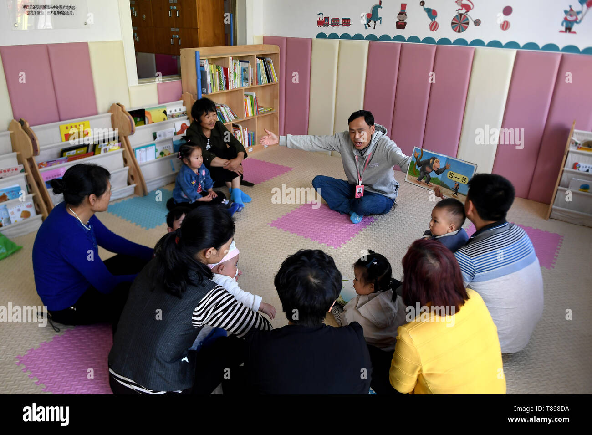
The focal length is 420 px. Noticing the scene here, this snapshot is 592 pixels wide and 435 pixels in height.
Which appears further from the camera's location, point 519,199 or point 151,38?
point 151,38

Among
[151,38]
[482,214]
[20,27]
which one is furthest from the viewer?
[151,38]

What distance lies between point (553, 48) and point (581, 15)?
11.0 inches

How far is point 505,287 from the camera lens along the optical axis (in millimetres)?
1785

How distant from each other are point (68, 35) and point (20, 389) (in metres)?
2.61

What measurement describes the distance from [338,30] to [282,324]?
3.40 metres

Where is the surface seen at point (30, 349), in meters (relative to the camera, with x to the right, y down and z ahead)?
(-1.33, 0.66, 2.12)

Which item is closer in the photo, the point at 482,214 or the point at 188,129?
the point at 482,214

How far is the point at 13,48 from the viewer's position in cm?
295

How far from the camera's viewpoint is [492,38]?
3676 mm

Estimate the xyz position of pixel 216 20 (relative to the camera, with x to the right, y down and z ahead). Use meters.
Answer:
(-0.87, -2.14, 4.61)

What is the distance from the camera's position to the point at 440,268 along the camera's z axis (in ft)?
4.55

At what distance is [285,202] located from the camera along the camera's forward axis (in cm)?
378

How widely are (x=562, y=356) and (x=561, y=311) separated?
0.42 metres

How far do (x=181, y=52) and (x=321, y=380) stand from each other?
373cm

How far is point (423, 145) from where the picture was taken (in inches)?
169

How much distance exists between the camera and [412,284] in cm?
142

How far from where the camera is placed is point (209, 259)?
1.56m

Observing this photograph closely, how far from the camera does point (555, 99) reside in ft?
11.6

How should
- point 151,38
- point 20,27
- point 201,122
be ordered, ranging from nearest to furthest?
point 20,27 → point 201,122 → point 151,38

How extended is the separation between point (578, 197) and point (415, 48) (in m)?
1.96

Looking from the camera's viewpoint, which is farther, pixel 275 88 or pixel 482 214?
pixel 275 88
